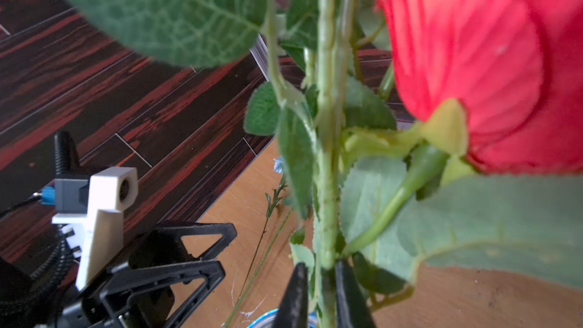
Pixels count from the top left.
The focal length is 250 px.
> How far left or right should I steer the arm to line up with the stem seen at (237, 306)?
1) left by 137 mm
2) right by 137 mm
1
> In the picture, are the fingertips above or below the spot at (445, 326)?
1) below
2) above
2
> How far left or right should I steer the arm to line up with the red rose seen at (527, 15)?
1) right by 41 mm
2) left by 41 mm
1
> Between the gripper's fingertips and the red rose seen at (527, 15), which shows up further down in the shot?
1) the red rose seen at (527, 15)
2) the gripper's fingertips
2
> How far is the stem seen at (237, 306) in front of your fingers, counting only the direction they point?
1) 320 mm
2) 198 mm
2
